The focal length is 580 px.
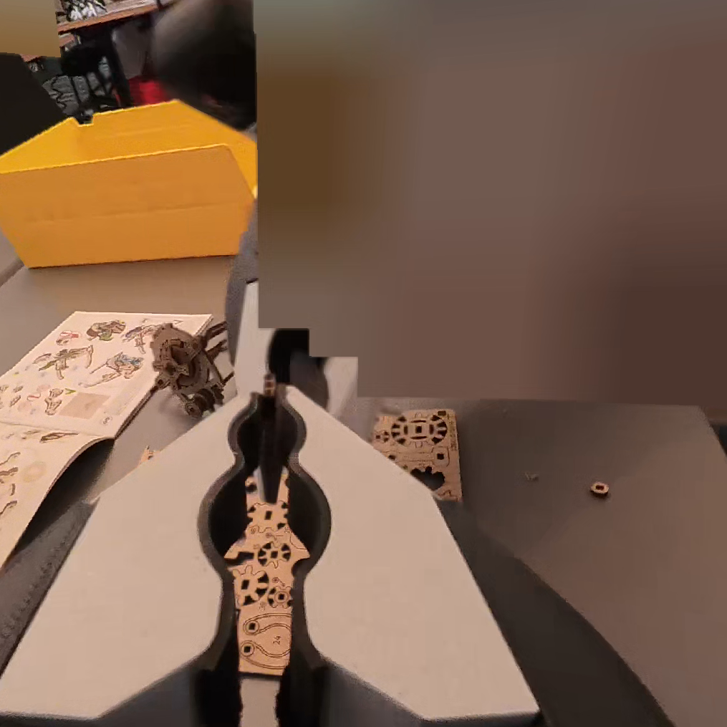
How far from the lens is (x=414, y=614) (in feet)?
0.243

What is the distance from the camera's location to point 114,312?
1.636 ft

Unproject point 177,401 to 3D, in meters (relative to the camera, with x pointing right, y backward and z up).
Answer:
(-0.129, -0.379, -0.027)

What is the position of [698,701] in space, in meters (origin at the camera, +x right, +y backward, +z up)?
(0.115, -0.208, -0.120)

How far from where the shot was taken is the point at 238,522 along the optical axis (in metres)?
0.103

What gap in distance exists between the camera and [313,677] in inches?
2.59

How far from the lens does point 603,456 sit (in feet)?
1.022

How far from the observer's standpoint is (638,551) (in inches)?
10.31

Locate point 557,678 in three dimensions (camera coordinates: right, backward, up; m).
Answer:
(0.022, -0.068, -0.038)

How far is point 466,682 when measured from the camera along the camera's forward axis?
0.215ft

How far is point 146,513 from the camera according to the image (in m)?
0.087

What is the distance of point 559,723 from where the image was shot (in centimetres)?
6.3
